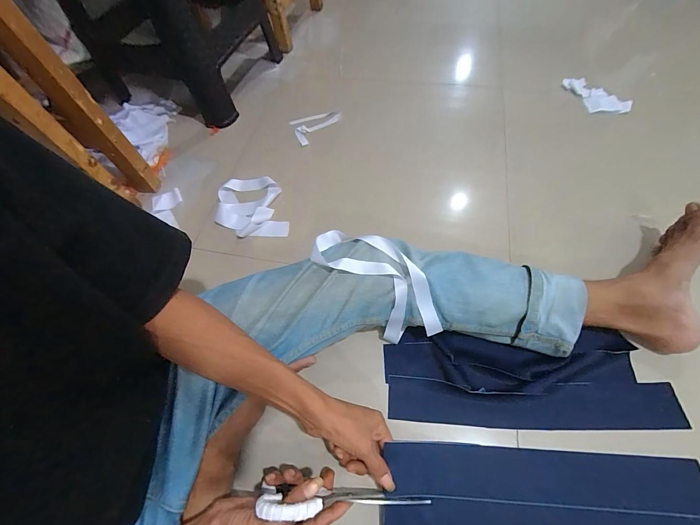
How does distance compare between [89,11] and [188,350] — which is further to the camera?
[89,11]

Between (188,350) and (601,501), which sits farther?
(601,501)

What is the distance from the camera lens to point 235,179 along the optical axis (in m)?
0.687

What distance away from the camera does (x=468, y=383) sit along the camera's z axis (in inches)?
17.25

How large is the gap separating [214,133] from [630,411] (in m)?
1.019

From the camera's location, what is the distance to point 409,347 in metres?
0.478

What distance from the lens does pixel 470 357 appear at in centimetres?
45.8

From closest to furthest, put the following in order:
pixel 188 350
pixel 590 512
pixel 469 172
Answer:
pixel 188 350 → pixel 590 512 → pixel 469 172

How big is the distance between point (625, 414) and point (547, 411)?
0.108 meters

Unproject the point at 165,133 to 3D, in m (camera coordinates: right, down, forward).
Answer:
(-0.493, -0.345, 0.820)

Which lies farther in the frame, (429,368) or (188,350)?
(429,368)

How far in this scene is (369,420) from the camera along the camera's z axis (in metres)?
0.384

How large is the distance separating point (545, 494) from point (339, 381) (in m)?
0.293

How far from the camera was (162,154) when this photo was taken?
765 millimetres

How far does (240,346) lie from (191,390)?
0.094 meters

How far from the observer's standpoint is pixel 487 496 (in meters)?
0.385

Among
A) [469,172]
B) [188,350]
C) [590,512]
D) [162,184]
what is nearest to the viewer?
[188,350]

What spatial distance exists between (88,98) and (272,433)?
638mm

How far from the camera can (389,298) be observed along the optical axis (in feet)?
1.376

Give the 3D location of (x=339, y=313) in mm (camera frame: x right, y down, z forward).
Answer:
(-14, 70, 424)

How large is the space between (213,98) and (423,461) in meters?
0.910

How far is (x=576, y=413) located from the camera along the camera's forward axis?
1.385 ft

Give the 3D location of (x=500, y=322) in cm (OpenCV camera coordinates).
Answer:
(21.7, 8.7, 44.3)
